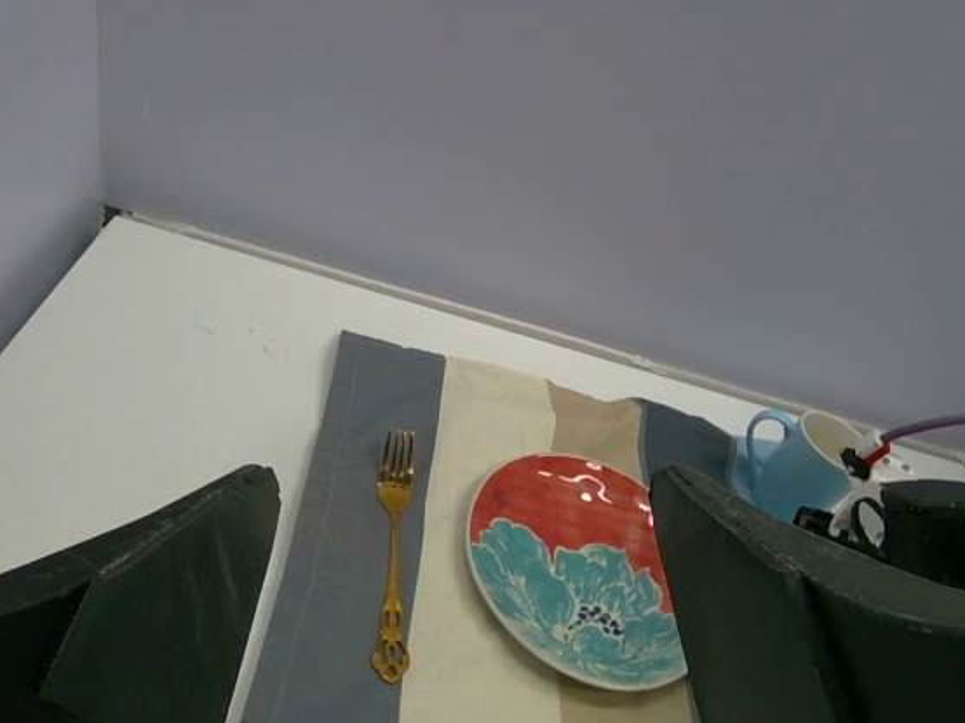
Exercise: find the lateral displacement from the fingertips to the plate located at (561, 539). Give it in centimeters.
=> Laterally, the plate located at (561, 539) lies away from the gripper tips by 6.6 centimeters right.
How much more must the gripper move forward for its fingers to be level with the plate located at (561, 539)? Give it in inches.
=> The forward offset of the plate located at (561, 539) from the gripper's fingertips along the approach axis is 7.4 inches.
